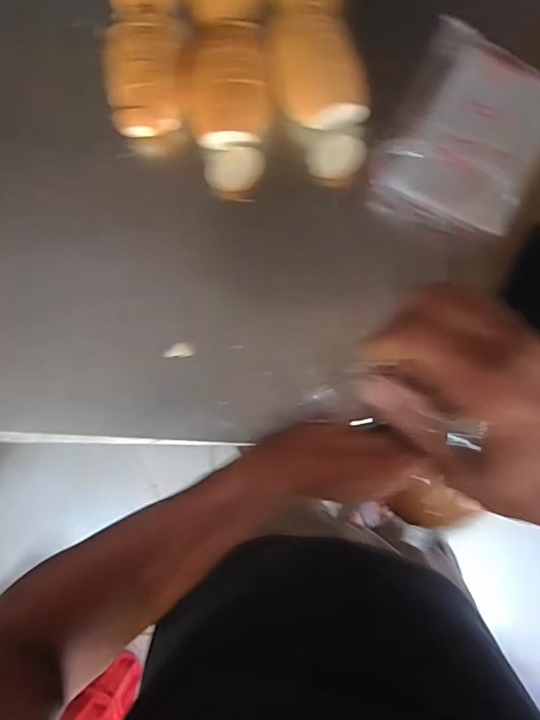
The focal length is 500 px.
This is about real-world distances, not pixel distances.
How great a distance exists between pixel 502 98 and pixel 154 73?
39.0 centimetres

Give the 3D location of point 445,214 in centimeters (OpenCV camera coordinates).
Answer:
(20.0, -16.7, 57.8)

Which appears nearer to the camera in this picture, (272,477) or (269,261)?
(272,477)

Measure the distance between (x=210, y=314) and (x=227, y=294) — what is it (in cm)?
3.6

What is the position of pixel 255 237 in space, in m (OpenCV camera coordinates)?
(-0.019, -0.161, 0.652)

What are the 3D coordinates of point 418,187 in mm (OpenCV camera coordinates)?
(174, -203, 591)

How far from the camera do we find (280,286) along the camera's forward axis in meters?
0.660

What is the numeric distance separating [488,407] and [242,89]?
0.529m

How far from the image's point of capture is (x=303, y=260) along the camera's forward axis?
65.2 cm

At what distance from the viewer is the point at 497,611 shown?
1.375m

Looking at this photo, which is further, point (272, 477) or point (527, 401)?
point (272, 477)

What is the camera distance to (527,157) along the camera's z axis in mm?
547

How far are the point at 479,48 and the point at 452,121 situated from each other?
0.089 m

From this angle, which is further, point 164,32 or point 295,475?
point 164,32

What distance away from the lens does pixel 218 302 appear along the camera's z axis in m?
0.659

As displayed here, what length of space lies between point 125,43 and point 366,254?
0.374 meters

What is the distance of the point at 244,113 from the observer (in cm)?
60.7

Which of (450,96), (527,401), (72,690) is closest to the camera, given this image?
(527,401)

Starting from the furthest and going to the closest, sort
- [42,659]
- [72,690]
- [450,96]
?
[450,96]
[72,690]
[42,659]

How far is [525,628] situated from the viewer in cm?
133.9

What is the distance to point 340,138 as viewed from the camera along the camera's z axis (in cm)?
58.6

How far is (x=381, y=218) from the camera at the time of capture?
61.3cm

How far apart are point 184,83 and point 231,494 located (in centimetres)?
50.4
